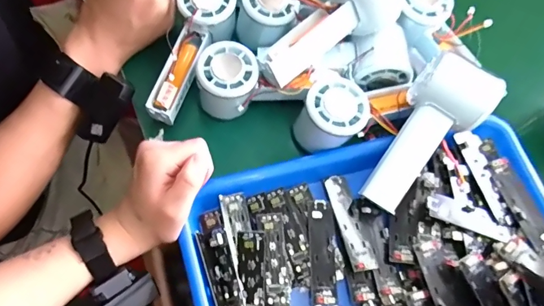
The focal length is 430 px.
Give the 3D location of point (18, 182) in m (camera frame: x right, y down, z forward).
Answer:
(-0.246, 0.028, 0.394)

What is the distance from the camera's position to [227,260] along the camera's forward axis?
37.5 cm

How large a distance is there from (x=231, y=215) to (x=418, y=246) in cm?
16.5

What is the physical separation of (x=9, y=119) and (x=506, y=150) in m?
0.485

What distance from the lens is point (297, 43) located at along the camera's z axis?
0.403m

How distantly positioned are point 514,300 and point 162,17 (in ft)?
1.344

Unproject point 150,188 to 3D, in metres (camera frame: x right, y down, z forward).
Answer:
(-0.100, 0.029, 0.345)

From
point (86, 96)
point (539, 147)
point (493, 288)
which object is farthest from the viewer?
point (539, 147)

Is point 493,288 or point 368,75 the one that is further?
point 368,75

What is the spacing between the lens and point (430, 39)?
0.469 m

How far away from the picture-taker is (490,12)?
1.338m

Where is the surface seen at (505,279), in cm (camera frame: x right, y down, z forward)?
(19.2, 10.6, 37.7)

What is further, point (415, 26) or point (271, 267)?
point (415, 26)

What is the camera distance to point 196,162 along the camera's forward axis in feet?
1.148

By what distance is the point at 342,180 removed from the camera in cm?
42.5

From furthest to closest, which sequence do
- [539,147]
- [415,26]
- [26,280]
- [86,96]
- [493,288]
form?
[539,147]
[415,26]
[86,96]
[493,288]
[26,280]

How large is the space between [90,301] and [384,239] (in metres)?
0.812

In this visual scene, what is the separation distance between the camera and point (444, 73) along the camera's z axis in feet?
1.295

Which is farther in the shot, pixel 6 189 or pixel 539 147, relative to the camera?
pixel 539 147

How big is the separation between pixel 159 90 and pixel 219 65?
6.4cm

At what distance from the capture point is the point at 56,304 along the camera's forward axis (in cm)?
33.5

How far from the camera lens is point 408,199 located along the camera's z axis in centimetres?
42.1

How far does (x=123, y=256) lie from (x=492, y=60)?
1328 millimetres
